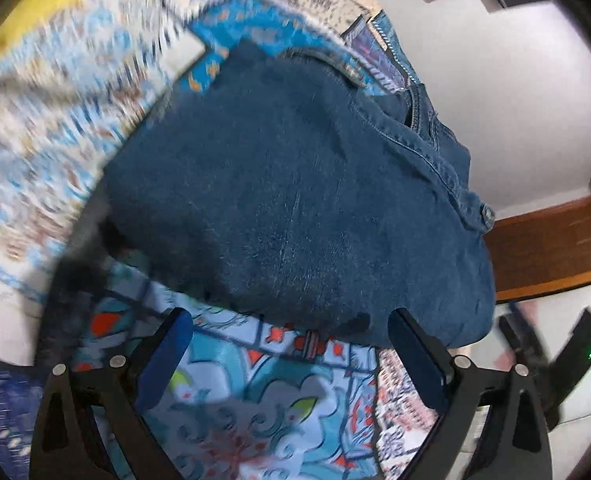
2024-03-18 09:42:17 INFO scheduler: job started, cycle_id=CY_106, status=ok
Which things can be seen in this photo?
A dark blue denim garment, a colourful patchwork-style cover, black gripper fingers, a pale wall and a brown wooden surface are in view.
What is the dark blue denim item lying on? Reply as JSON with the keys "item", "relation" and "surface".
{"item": "dark blue denim item", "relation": "on", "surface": "colourful patterned cover"}
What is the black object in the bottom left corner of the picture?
It is one of the gripper's fingers, with a dark pad on its inner side.
Now find how far the surface at (x=273, y=219) is from the patchwork bedspread at pixel (x=250, y=403). Report lengths in m. No need to be exact.
0.10
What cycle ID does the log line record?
CY_106
What's the distance to the surface at (x=303, y=126) from the camera position (m)? No need to be exact.
0.15
